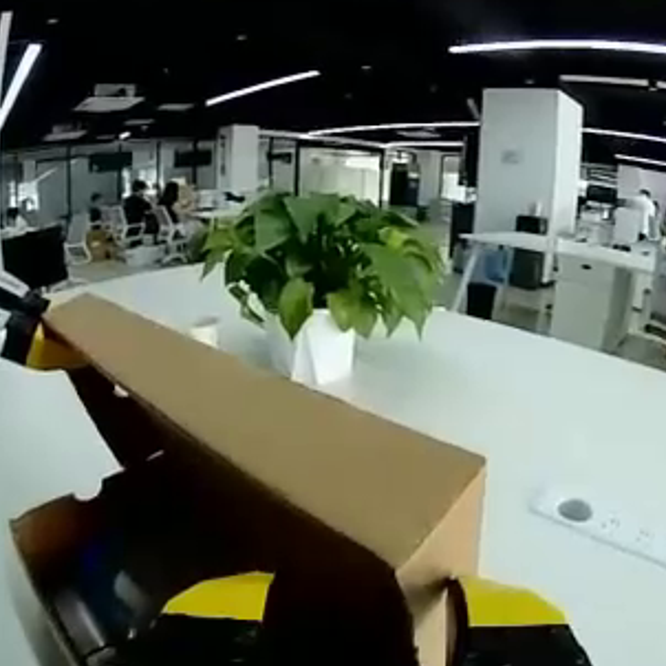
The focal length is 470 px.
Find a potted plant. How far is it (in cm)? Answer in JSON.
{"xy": [323, 265], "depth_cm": 64.1}
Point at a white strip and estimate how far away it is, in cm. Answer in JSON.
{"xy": [307, 76], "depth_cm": 481.9}
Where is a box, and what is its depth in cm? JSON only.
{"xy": [252, 473], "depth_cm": 12.3}
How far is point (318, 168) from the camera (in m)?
5.737
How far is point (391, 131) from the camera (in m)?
5.537
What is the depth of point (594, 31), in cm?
287.0
